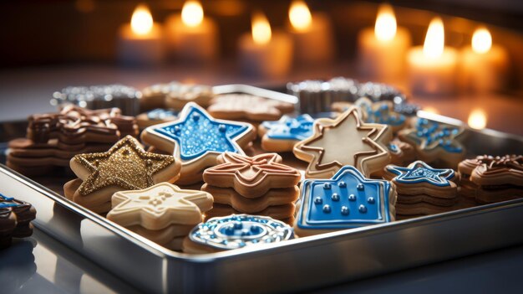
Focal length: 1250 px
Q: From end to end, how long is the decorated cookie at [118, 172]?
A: Around 7.3 cm, longest side.
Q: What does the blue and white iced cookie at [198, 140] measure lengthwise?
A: 7.9 cm, roughly.
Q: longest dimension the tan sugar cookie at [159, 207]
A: 6.3 cm or so.
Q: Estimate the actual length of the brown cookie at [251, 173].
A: About 6.3 cm, I think.
